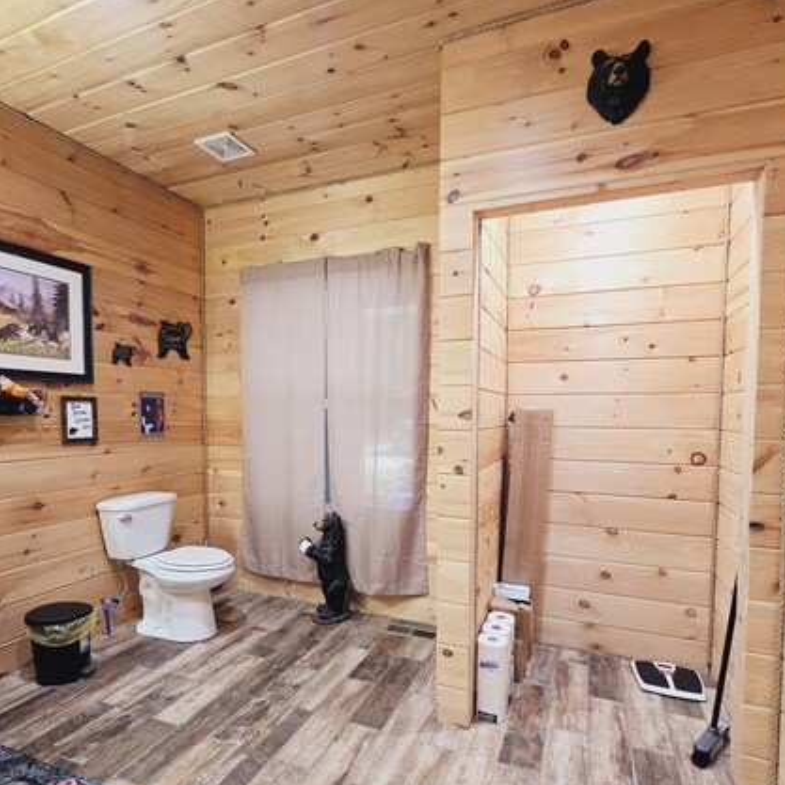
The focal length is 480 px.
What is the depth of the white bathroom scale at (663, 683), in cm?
221.7
